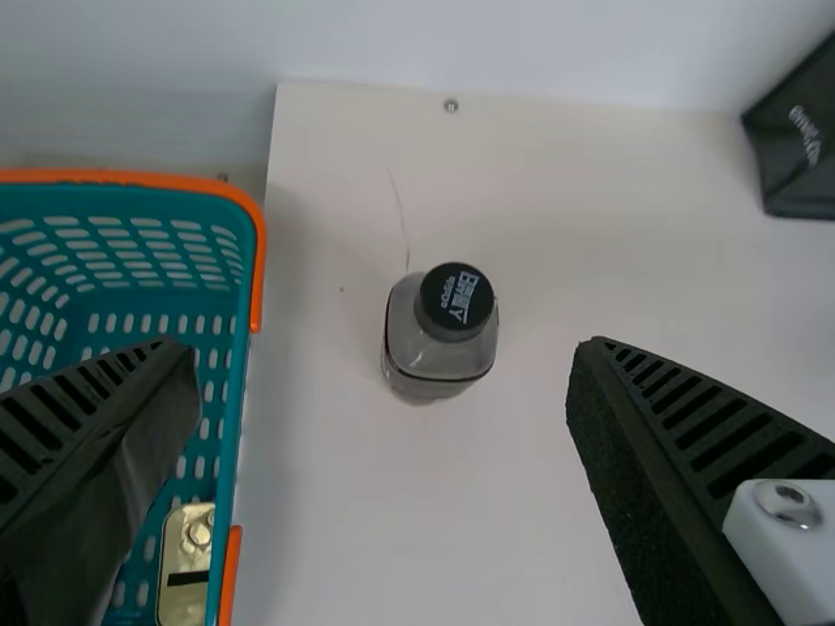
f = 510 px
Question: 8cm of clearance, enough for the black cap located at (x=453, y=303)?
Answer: yes

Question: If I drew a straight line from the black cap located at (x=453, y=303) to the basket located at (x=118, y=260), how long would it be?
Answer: I get 38.3cm.

